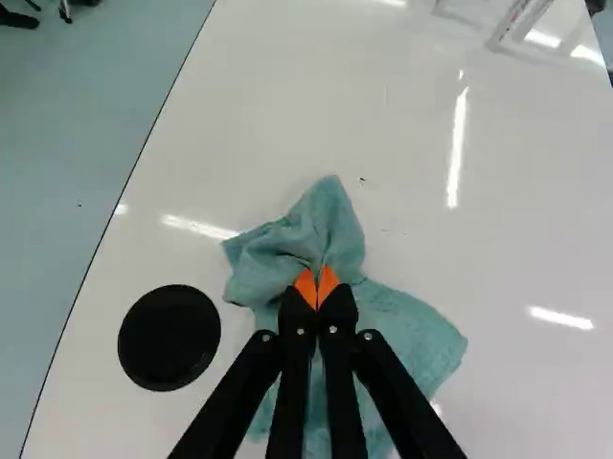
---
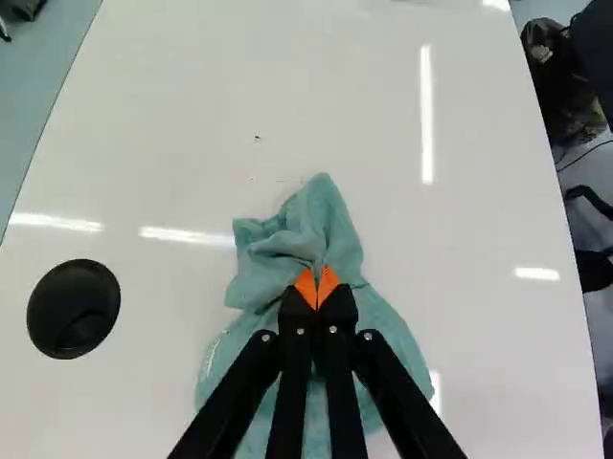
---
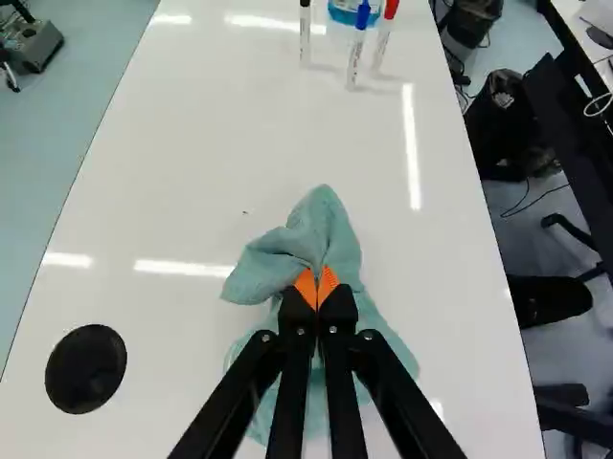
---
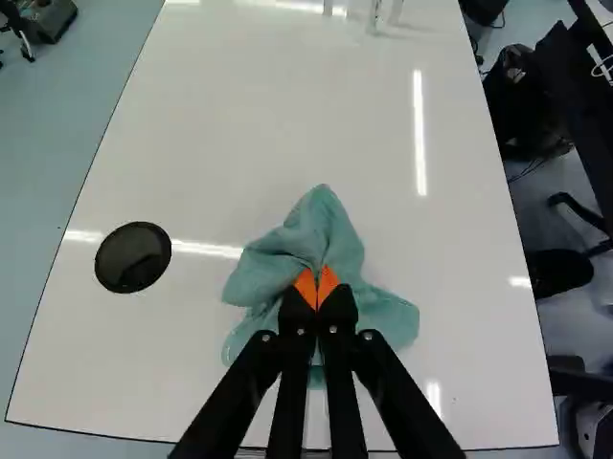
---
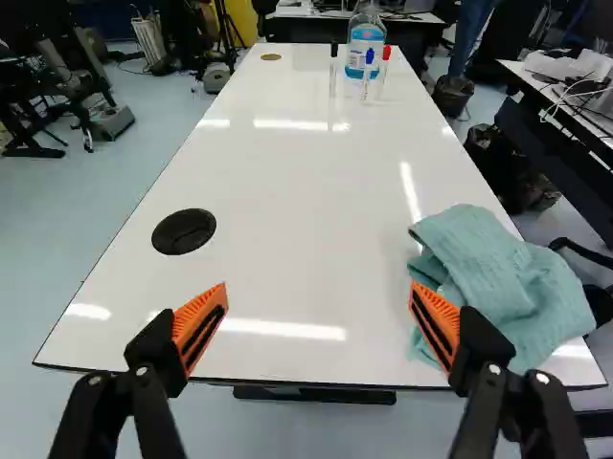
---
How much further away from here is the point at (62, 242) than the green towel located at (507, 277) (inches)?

40.6 inches

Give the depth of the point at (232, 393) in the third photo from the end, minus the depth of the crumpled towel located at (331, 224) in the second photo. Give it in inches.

-4.6 inches

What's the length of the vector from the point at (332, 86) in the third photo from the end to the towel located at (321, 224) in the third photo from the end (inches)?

12.9 inches

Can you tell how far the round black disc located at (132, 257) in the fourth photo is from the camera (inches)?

10.9 inches

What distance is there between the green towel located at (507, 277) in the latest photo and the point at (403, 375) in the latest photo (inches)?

5.4 inches

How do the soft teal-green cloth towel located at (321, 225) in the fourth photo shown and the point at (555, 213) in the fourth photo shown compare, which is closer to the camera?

the soft teal-green cloth towel located at (321, 225) in the fourth photo shown

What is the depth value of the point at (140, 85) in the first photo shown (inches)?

46.4 inches

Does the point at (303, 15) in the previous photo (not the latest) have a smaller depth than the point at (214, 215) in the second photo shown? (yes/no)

no

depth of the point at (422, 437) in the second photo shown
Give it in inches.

3.1 inches

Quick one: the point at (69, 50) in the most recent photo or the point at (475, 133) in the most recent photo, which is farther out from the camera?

the point at (69, 50) in the most recent photo

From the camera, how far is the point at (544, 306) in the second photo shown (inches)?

8.9 inches

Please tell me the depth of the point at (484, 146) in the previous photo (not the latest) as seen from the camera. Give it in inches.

14.0 inches

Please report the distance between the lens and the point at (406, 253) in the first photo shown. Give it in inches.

9.3 inches

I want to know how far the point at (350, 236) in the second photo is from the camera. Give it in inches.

8.4 inches

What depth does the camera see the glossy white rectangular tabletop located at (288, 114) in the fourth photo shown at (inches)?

14.0 inches

